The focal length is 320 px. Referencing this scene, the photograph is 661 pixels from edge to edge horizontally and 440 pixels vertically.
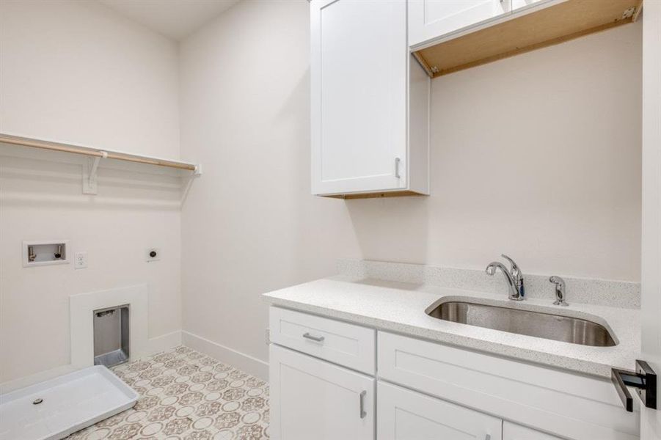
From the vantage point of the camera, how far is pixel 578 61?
1.26 meters

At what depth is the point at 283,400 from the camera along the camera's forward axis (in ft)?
4.55

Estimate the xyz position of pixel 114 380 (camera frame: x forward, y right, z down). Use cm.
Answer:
(217, -148, 110)

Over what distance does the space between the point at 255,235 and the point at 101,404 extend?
4.54ft

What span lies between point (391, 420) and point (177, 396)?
1.63m

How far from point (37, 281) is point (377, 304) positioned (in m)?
2.33

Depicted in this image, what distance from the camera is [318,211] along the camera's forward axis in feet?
6.67

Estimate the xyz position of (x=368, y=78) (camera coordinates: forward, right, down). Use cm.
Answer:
(142, 17, -63)

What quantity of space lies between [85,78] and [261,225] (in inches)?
67.8

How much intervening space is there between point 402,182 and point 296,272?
1.08 m

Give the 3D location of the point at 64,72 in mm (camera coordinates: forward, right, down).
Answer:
(2264, -1897, -1056)

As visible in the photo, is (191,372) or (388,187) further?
(191,372)

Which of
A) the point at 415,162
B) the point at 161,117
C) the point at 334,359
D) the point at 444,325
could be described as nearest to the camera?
the point at 444,325

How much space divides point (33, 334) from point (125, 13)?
8.16 feet

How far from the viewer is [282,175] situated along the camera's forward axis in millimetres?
2209

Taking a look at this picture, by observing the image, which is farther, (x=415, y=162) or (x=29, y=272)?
(x=29, y=272)

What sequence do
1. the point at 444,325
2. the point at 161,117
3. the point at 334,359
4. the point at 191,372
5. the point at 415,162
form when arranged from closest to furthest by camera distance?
the point at 444,325, the point at 334,359, the point at 415,162, the point at 191,372, the point at 161,117

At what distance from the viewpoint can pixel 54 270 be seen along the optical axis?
2.20 meters

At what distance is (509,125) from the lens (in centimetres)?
141

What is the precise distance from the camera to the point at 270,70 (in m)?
2.27

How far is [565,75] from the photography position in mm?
1283

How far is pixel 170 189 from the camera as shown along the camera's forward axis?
9.45 feet

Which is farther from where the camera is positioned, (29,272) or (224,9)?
(224,9)
